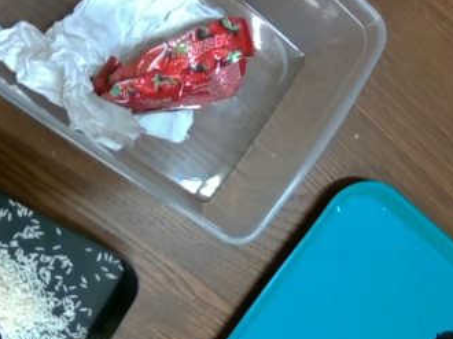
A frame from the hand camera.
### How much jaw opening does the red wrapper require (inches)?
1.9

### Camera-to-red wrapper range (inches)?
12.2

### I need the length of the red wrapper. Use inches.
4.5

